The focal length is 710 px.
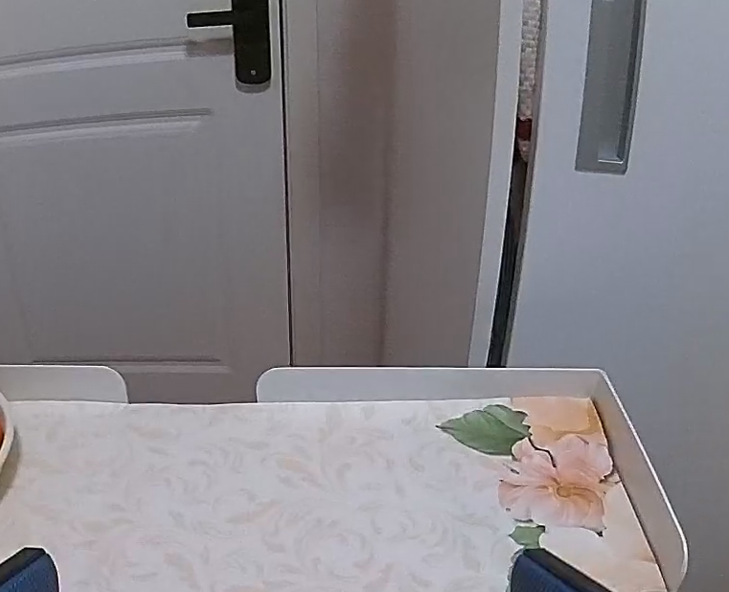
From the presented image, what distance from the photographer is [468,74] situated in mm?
609

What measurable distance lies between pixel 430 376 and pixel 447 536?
0.14m

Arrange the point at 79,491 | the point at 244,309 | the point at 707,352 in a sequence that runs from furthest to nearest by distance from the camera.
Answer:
the point at 244,309
the point at 707,352
the point at 79,491

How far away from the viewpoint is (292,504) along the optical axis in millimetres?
459

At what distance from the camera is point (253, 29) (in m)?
1.22

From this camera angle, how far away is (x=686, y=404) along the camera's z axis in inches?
26.58

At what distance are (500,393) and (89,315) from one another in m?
1.18

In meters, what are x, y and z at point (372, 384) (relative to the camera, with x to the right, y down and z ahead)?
(0.006, 0.067, 0.546)

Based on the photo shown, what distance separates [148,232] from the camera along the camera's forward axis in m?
1.41

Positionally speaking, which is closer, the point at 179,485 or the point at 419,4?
the point at 179,485

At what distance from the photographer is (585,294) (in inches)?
23.88

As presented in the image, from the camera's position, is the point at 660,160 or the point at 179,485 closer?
the point at 179,485

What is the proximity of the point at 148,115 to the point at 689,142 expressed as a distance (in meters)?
1.03

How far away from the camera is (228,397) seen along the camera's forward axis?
5.320 ft

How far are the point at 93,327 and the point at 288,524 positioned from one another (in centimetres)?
120.2

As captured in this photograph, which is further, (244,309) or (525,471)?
(244,309)

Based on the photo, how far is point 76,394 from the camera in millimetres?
535

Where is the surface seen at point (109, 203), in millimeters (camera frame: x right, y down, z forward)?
(-507, -196, 1374)

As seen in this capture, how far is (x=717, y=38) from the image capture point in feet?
1.65

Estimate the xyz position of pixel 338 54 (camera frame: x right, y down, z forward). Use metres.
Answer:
(-0.039, -0.446, 1.264)

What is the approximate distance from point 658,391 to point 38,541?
1.867 ft

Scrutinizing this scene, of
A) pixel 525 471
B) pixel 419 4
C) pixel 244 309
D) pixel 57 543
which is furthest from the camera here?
pixel 244 309

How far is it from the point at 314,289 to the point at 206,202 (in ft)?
0.95
